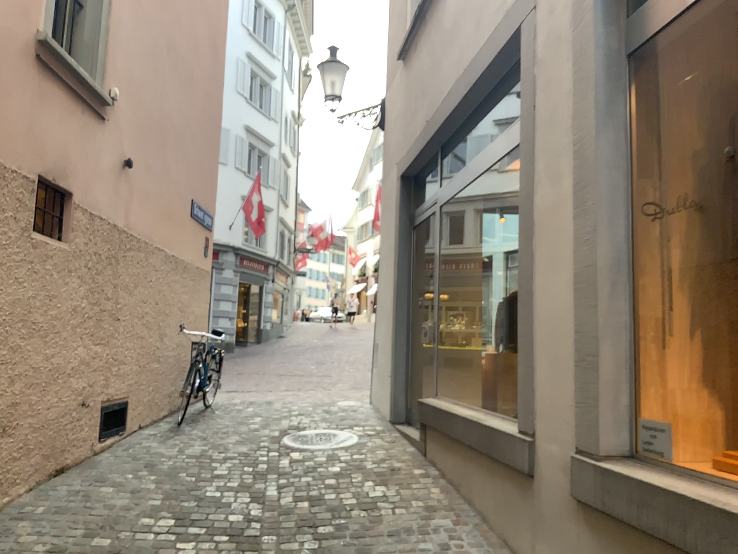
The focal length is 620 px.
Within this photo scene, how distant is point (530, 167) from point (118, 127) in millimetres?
3343

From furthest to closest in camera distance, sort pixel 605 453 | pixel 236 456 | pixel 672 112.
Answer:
1. pixel 236 456
2. pixel 672 112
3. pixel 605 453

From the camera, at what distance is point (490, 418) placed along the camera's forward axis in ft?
12.4

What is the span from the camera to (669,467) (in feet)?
7.46

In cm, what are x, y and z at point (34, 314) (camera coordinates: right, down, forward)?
(-208, 24, 391)

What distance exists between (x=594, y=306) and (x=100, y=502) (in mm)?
3075

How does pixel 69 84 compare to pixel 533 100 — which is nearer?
pixel 533 100

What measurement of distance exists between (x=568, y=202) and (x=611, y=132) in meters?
0.37

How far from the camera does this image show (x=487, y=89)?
14.4 ft

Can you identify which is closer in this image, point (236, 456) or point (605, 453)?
point (605, 453)

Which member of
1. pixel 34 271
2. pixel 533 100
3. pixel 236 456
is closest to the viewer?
pixel 533 100

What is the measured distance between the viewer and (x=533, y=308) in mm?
3203

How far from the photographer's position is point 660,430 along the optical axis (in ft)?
8.02

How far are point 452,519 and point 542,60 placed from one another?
2639mm

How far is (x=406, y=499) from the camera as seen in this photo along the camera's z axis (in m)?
4.00

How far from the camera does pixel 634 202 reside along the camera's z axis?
8.67 ft

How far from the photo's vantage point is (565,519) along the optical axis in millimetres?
2762

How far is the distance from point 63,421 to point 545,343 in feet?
10.8

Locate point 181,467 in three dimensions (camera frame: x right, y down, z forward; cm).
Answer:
(-134, 141, 457)

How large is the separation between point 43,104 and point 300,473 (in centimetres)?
306

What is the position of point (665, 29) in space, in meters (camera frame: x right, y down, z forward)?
(1.24, -1.01, 2.52)

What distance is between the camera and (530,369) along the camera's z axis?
3195 millimetres
